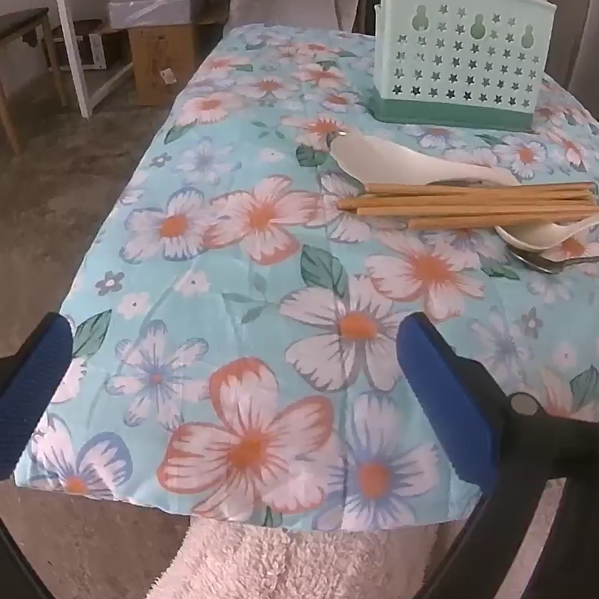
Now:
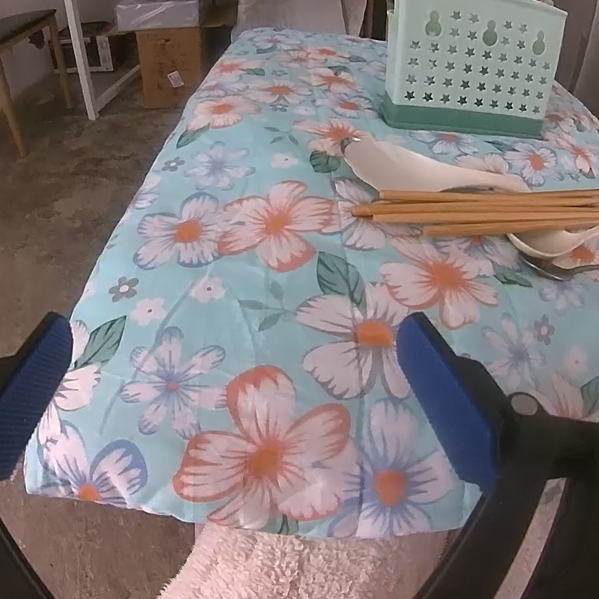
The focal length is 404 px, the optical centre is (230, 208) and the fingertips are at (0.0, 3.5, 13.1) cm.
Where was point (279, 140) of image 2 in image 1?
[266, 135]
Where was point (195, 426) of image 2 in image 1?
[179, 417]
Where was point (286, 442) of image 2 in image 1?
[269, 434]
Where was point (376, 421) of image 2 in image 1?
[359, 414]
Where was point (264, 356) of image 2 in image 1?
[247, 349]
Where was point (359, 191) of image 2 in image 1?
[345, 185]
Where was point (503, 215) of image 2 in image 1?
[491, 208]
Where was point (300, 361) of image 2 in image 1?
[283, 353]
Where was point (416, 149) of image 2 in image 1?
[403, 143]
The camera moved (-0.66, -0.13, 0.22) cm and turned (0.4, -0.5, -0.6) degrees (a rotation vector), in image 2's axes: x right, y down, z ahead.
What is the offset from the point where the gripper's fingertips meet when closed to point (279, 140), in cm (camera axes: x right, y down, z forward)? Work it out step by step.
Same point in image 1: (266, 135)
Lens distortion: small
With the camera's turn undone = (266, 135) rotated by (-0.4, 0.5, 0.6) degrees = (270, 138)
Parallax in x = 270 - 279 = -9 px, too small to triangulate
Depth by eye ~ 30.3 cm
Right of the camera ~ 3.8 cm
Down from the camera ~ -5.2 cm
Offset = (right, down, depth) - fingertips = (3.8, -5.2, 30.3) - (0.0, 3.5, 13.1) = (3.8, -8.7, 17.2) cm
Would the fingertips close on that exact spot? no
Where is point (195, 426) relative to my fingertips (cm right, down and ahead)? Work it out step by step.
Same point in image 1: (179, 417)
Lens distortion: too large to triangulate
Depth by eye ~ 15.0 cm
Right of the camera ~ -1.4 cm
Down from the camera ~ 9.0 cm
Offset = (right, down, depth) - fingertips = (-1.4, 9.0, 15.0) - (0.0, 3.5, 13.1) = (-1.4, 5.5, 1.9) cm
Would the fingertips close on that exact spot? no
